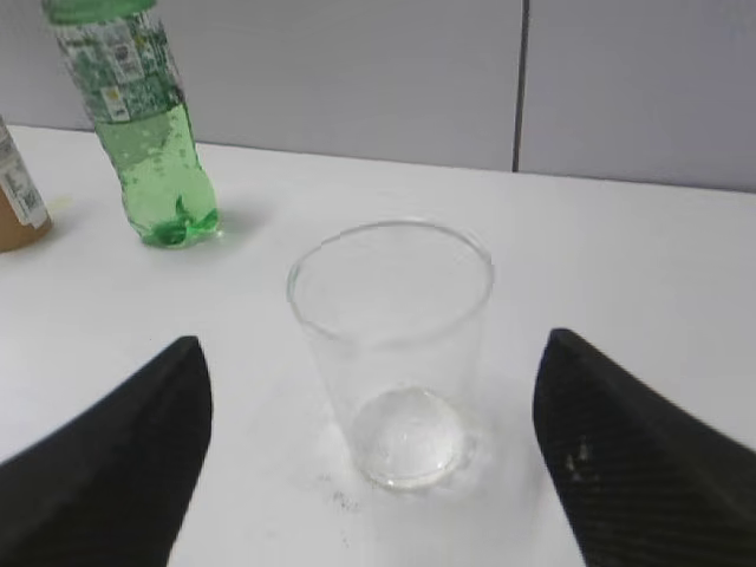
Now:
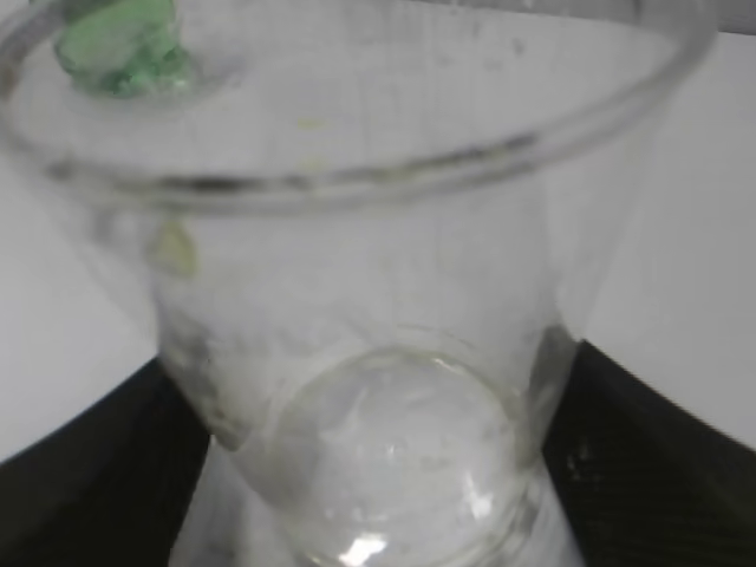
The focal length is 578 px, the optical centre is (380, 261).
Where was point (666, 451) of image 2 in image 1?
on the gripper
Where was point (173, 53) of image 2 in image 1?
[212, 214]
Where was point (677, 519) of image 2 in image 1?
on the gripper
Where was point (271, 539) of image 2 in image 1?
[347, 469]
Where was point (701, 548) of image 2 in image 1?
on the gripper
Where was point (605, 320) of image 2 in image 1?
[488, 357]
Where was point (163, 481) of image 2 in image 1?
on the gripper
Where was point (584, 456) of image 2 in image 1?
on the gripper
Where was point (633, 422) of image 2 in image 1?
on the gripper
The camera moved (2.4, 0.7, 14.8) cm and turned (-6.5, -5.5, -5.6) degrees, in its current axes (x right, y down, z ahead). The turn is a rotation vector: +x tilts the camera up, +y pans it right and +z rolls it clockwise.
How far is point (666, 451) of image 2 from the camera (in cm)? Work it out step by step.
Match in image 1: it moves with the camera, so can't triangulate
Estimated depth ≈ 7.8 cm
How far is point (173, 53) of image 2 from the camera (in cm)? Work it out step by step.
Match in image 1: (212, 214)
Lens distortion: small
Without the rotation = (212, 214) rotated by (6.5, 5.5, 5.6) degrees = (277, 135)
Parallax in x = 277 − 173 = 104 px
Pixels from centre = 277 − 380 = -103 px
Depth = (focal length × move right − pixels from centre × move ahead) ÷ parallax = (578 × 2.4 − (-103) × 14.8) ÷ 104 = (1387.2 − (-1524.4)) ÷ 104 = 2911.6 ÷ 104 = 28.0 cm
